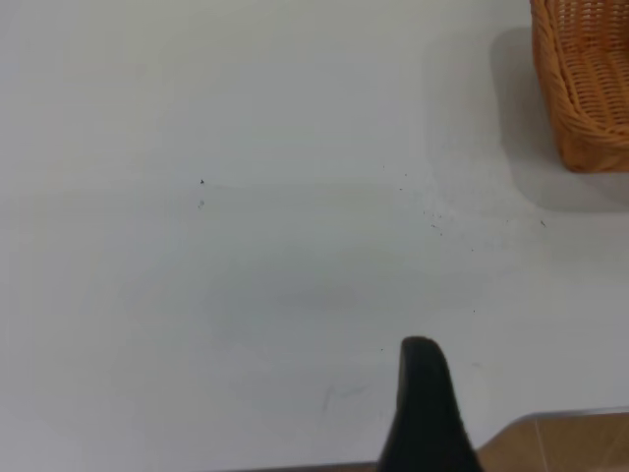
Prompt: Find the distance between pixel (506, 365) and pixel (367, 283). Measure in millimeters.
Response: 115 millimeters.

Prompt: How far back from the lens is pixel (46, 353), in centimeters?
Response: 43.5 centimeters.

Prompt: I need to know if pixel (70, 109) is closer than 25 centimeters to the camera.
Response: No.

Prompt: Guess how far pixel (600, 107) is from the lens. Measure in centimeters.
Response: 51.3 centimeters.

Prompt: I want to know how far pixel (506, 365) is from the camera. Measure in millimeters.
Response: 426 millimeters.

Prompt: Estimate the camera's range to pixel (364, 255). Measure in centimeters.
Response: 46.8 centimeters.

